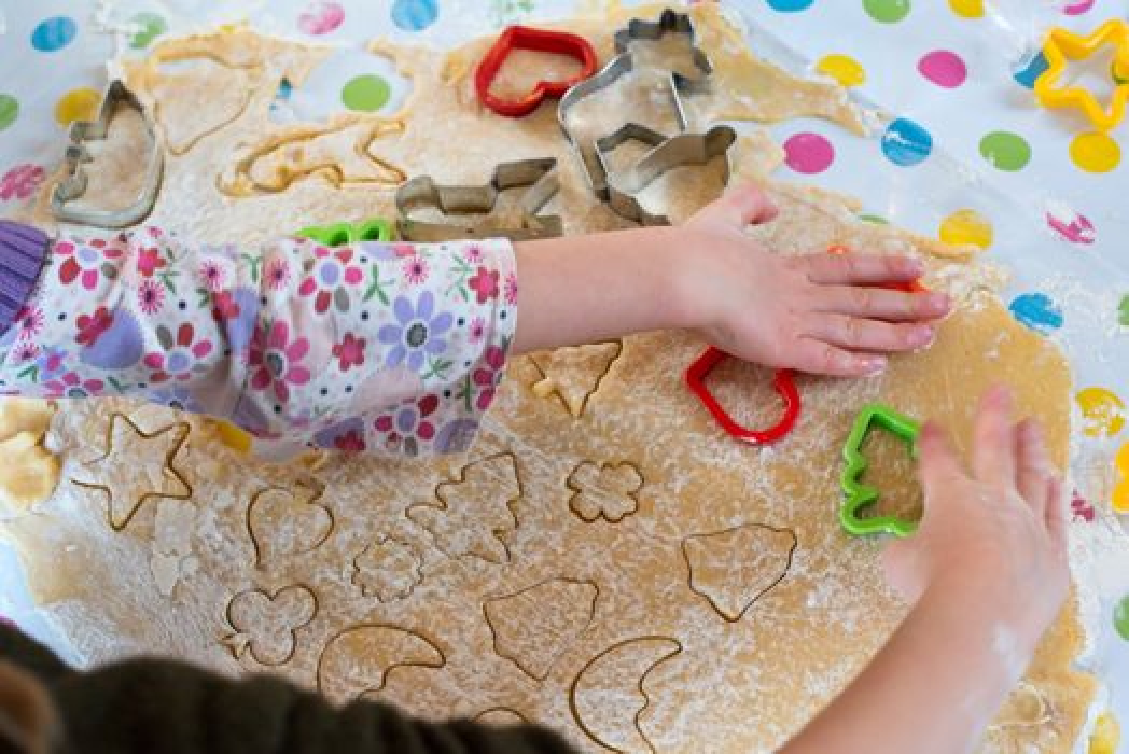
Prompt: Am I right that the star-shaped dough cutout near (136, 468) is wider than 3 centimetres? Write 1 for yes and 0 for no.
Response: 1

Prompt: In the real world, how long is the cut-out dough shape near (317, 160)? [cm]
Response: About 8.8 centimetres

